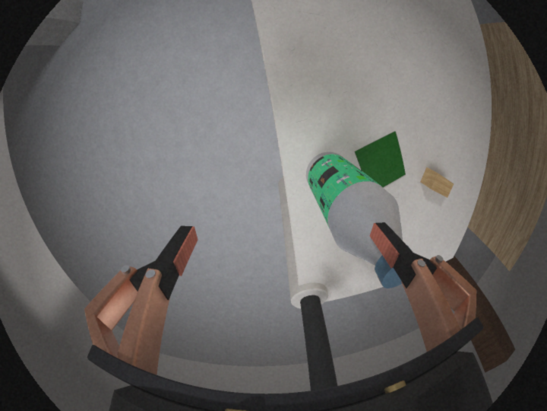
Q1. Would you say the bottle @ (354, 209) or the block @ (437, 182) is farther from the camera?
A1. block

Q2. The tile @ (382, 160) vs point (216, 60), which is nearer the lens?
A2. tile @ (382, 160)

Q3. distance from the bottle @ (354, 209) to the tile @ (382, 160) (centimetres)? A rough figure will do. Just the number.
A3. 18

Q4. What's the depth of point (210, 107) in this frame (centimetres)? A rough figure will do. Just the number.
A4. 78

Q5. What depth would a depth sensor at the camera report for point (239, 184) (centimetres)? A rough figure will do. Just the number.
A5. 99

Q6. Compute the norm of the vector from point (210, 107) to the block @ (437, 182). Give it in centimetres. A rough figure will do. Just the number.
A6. 92

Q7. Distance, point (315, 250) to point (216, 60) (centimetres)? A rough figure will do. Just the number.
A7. 92

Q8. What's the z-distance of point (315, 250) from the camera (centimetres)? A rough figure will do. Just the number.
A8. 33

